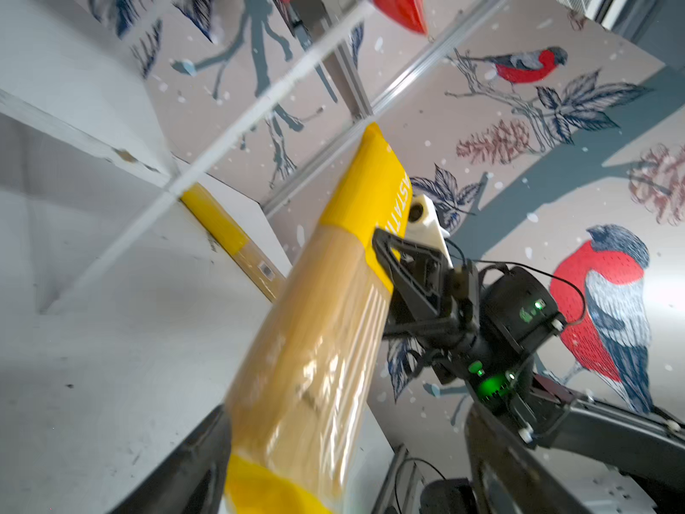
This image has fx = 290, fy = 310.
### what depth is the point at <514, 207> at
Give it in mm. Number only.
675

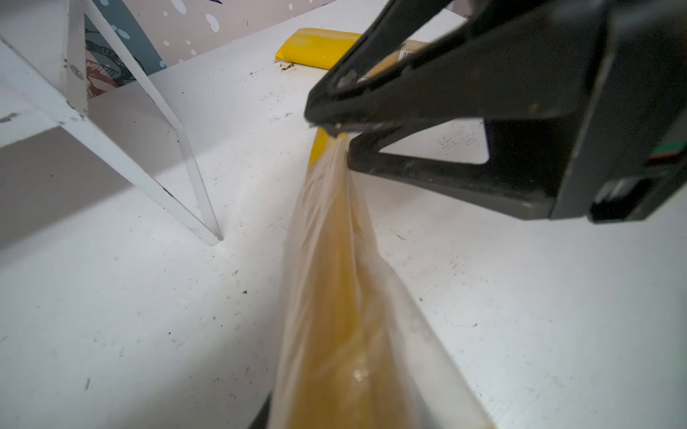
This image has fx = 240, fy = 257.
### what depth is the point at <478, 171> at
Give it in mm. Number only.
89

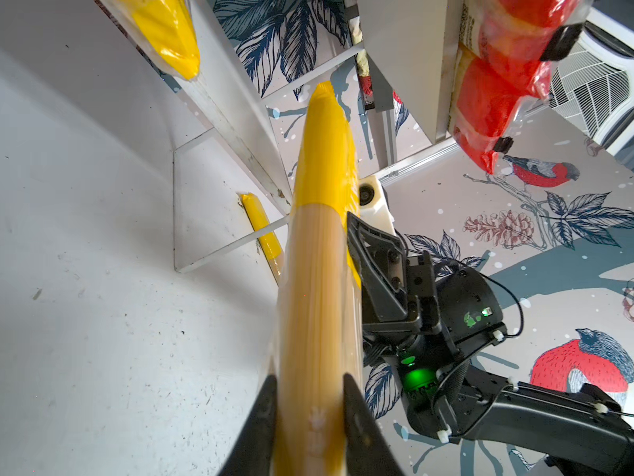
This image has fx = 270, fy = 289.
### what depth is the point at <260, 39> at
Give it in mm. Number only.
517

